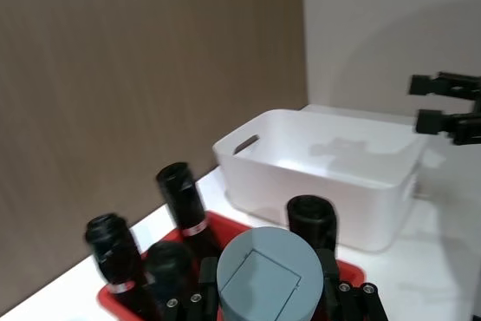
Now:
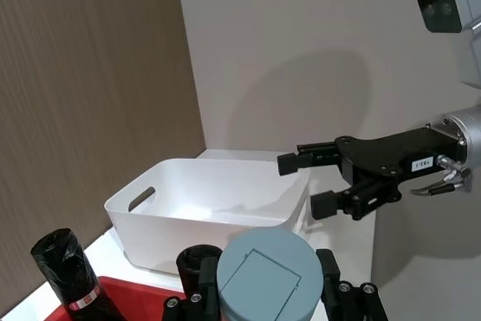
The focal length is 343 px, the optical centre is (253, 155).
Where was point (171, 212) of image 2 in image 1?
[272, 160]
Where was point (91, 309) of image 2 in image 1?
[200, 237]
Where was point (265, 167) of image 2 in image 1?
[373, 126]
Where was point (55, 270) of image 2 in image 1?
[175, 197]
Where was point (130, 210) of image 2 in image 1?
[235, 154]
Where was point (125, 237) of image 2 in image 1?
[229, 178]
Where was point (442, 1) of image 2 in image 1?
out of view
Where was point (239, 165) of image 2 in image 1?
[347, 121]
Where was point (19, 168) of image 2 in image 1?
[145, 105]
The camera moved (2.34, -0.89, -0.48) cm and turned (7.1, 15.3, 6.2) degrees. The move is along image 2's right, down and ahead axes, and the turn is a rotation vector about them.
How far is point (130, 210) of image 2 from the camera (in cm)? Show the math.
Match in image 1: (235, 154)
Lens distortion: small
With the camera's turn undone = (235, 154) rotated by (-7.1, -15.3, -6.2) degrees = (141, 205)
Shift in x = 141 - 130 = 11 px
Pixels from centre = 141 - 253 = -112 px
Depth = (focal length * move right - pixels from centre * move ahead) / shift = (343 * 2.34 - (-112) * (-0.48)) / 11 = (802.62 - 53.76) / 11 = 748.86 / 11 = 68.1 cm
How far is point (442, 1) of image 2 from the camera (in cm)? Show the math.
Match in image 1: out of view, so can't triangulate
Depth ~ 25.9 cm
